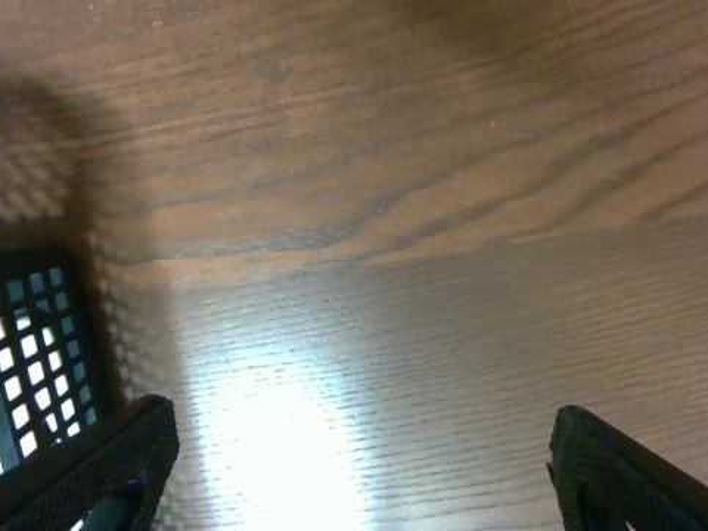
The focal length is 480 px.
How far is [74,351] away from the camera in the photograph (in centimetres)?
23.7

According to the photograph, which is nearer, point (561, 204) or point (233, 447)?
point (561, 204)

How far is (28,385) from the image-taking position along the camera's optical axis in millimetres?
196

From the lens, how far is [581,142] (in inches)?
9.23

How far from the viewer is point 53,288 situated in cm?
22.7

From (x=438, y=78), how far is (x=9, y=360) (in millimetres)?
224

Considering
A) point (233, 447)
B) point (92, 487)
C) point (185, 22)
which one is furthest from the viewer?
point (233, 447)

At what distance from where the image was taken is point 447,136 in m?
0.237

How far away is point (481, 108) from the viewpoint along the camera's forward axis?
0.767 ft

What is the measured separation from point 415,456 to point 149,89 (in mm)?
239

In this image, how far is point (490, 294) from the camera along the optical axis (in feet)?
0.819

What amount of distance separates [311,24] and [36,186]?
0.164 m

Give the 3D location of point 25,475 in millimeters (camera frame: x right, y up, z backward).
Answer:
(-42, -27, -61)

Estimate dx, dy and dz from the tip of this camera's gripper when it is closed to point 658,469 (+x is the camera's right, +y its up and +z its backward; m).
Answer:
(0.043, 0.005, 0.027)

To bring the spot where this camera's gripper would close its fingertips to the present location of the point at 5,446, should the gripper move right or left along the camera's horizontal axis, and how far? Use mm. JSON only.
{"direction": "left", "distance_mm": 130}

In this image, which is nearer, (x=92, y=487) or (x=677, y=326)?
(x=92, y=487)

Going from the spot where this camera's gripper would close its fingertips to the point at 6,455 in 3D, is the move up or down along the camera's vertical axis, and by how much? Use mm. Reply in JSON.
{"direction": "down", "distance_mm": 36}

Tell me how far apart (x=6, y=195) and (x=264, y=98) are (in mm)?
145

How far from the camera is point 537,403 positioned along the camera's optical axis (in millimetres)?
259

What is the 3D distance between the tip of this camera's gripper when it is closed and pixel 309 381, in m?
0.171

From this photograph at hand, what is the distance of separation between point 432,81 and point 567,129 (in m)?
0.070

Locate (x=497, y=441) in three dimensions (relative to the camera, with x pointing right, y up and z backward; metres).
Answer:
(0.080, -0.098, -0.264)

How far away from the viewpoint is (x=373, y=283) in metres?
0.251

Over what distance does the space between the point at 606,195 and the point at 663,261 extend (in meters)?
0.046

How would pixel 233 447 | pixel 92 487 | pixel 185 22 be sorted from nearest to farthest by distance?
1. pixel 92 487
2. pixel 185 22
3. pixel 233 447

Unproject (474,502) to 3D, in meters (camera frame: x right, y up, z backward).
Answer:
(0.069, -0.135, -0.271)
